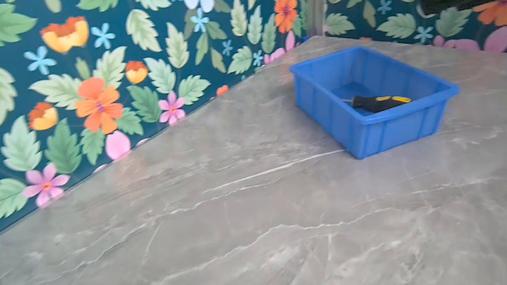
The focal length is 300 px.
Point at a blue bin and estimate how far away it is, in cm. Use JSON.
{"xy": [339, 75], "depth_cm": 52.8}
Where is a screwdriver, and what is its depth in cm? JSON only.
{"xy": [366, 103], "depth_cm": 45.2}
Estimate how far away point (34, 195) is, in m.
0.442
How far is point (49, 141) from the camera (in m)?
0.435
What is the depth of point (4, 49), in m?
0.366
